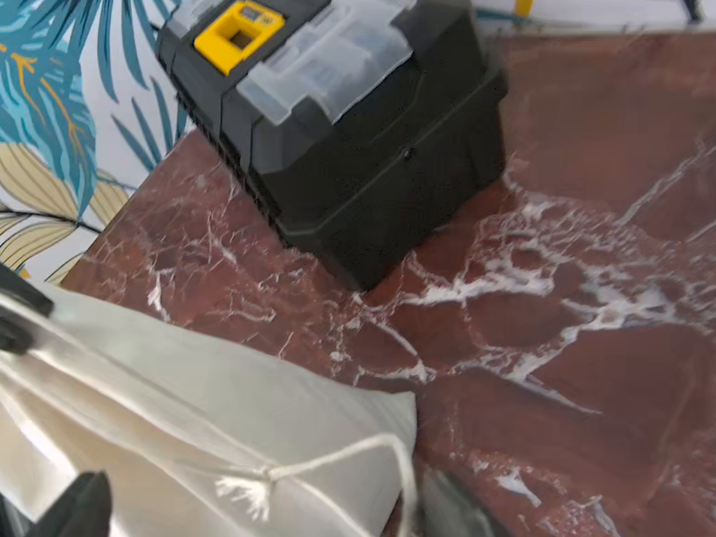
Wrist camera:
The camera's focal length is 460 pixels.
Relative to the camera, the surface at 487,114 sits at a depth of 385 mm.
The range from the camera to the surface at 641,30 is 499 mm.
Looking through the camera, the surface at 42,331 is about 118 mm away.
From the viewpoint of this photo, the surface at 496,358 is 375 mm away.
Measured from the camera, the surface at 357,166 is 344 mm away.
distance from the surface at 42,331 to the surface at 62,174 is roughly 706 mm
